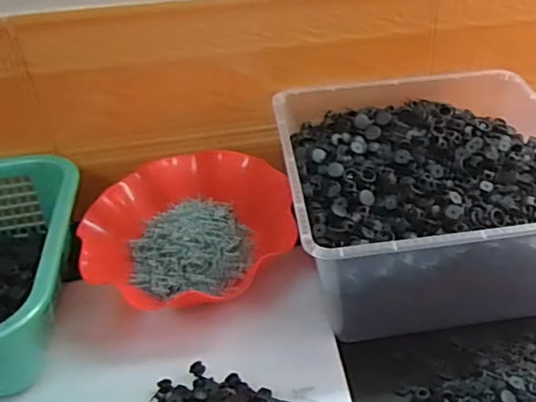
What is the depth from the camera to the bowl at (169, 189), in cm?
66.0
